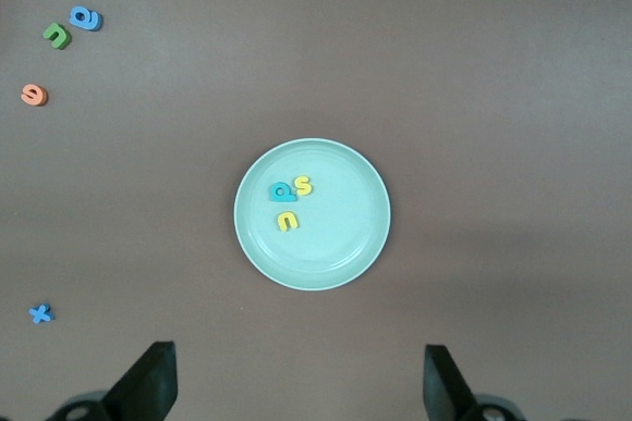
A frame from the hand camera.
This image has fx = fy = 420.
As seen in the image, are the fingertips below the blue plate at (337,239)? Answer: yes
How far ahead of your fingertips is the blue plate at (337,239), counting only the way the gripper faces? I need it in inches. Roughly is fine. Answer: 16
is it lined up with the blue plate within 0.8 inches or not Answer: no
